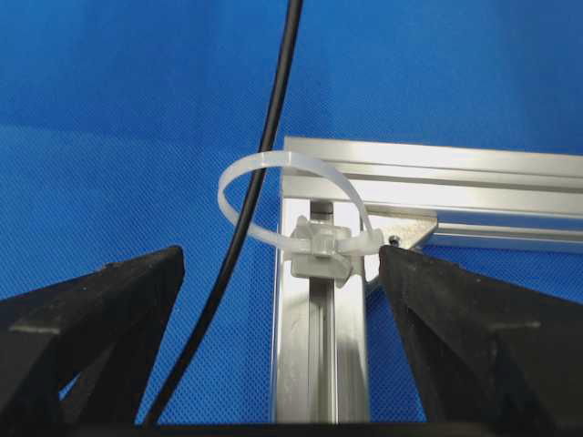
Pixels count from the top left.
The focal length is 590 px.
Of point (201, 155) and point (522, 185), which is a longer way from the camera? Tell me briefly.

Point (201, 155), it's more distant.

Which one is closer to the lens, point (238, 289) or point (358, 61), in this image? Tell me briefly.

That's point (238, 289).

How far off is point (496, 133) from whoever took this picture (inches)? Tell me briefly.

It's about 11 inches away.

